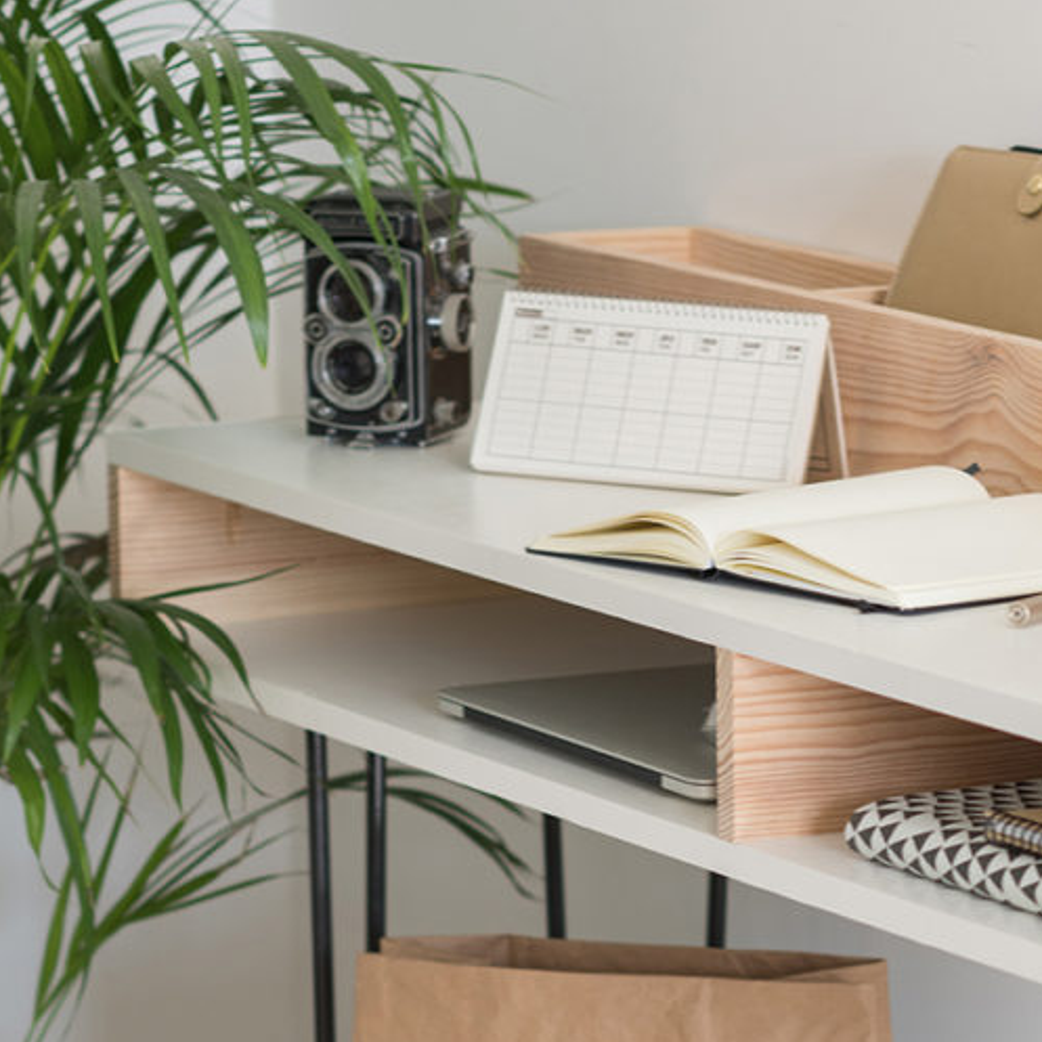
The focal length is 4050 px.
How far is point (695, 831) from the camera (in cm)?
229.9
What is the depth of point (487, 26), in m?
3.254
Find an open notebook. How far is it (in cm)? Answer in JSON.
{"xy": [879, 537], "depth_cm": 229.5}
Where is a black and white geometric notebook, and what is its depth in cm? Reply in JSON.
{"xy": [1009, 871], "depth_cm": 215.0}
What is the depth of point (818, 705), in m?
2.278
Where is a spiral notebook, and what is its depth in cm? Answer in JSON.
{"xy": [650, 391], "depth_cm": 260.6}
